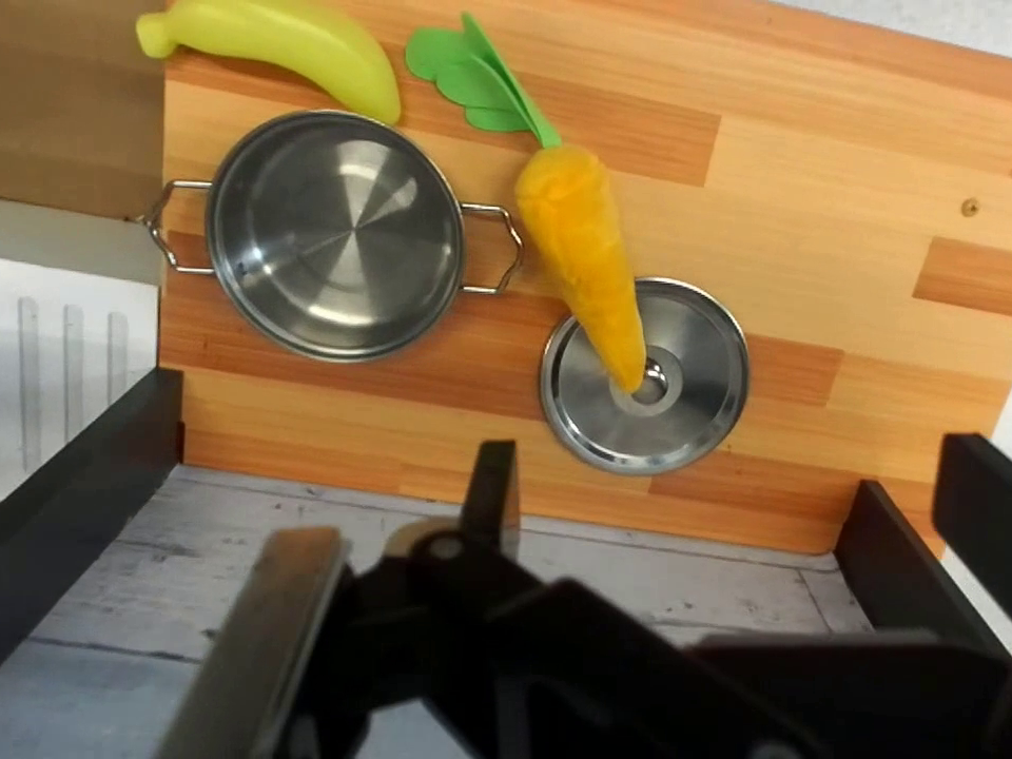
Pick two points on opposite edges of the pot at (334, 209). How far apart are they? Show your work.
True size ≈ 10.1 cm
Edges: (265, 335), (405, 138)
Size in the image = √((405 - 265)² + (335 - 138)²) = 242 px
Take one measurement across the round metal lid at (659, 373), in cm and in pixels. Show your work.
True size ≈ 10.3 cm
Edges: (553, 431), (740, 330)
Size in the image = √((740 - 553)² + (431 - 330)²) = 213 px
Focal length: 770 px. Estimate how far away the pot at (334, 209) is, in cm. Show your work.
Distance = focal length · true size / size in the image = 770 · 10.1 / 242 = 32.1 cm
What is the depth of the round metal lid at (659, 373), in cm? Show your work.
Distance = focal length · true size / size in the image = 770 · 10.3 / 213 = 37.2 cm
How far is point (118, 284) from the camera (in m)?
0.34
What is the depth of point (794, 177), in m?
0.35
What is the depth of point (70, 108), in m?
0.42
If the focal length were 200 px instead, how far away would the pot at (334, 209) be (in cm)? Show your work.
Distance = focal length · true size / size in the image = 200 · 10.1 / 242 = 8.3 cm
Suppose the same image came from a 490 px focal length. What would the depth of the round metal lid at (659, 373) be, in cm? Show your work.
Distance = focal length · true size / size in the image = 490 · 10.3 / 213 = 23.7 cm
